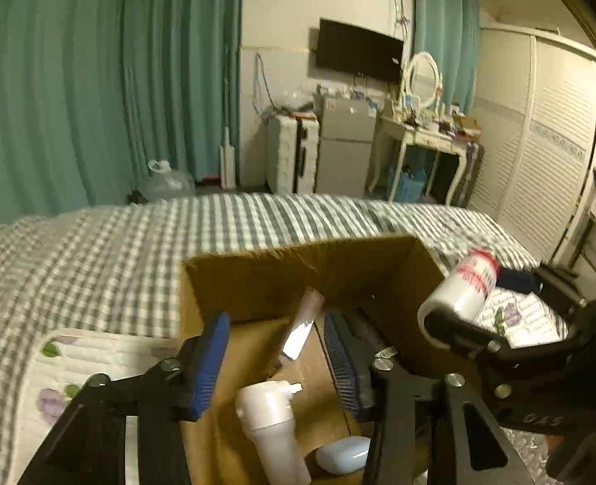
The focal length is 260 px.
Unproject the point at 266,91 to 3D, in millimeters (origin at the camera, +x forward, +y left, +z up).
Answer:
(1691, 211, 1144)

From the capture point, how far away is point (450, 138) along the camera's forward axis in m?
1.685

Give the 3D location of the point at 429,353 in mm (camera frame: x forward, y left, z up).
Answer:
(215, -135, -108)

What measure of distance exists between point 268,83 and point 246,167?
0.733 m

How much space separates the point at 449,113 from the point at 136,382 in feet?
8.835

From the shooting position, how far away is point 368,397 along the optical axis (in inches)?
2.63

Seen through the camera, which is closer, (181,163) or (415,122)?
(415,122)

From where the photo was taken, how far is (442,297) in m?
0.127

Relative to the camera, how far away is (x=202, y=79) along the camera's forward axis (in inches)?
61.64

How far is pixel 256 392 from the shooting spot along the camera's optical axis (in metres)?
0.173

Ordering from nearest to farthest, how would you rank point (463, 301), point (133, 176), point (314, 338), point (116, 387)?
point (116, 387) → point (463, 301) → point (314, 338) → point (133, 176)

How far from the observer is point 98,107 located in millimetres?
1072

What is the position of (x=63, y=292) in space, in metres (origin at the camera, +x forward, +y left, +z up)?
(0.213, 0.290, -0.060)

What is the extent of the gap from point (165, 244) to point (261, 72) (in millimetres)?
1811

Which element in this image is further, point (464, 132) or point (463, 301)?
point (464, 132)

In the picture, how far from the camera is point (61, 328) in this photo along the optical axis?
0.180 metres

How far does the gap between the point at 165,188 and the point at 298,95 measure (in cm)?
103.4

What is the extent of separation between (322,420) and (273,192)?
1768mm

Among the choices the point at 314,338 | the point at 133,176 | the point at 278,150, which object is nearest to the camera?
the point at 314,338

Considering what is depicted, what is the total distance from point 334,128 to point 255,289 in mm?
1627

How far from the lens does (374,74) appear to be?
5.483ft

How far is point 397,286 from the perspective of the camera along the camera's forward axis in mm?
268

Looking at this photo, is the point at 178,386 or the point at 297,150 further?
the point at 297,150
